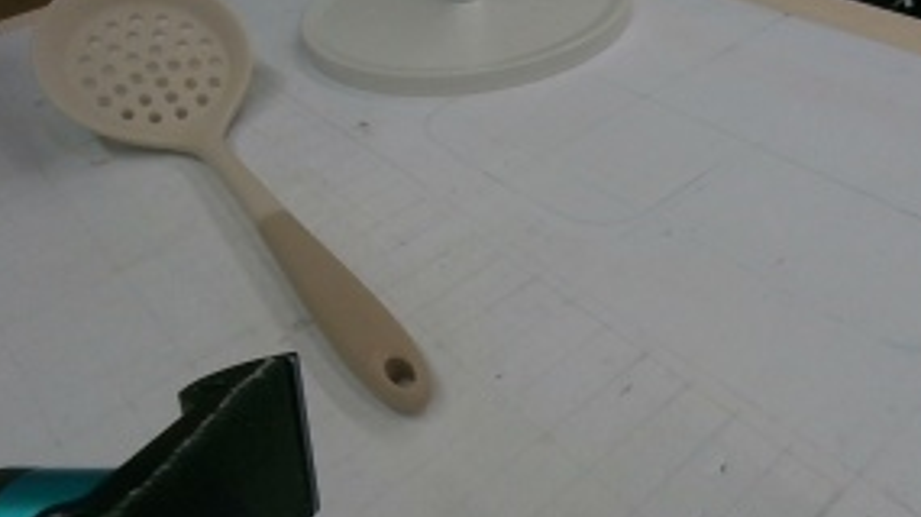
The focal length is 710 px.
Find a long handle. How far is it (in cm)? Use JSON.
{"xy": [370, 340], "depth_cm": 23.8}
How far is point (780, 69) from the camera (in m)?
0.38
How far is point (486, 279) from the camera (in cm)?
27.8
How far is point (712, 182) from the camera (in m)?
0.31
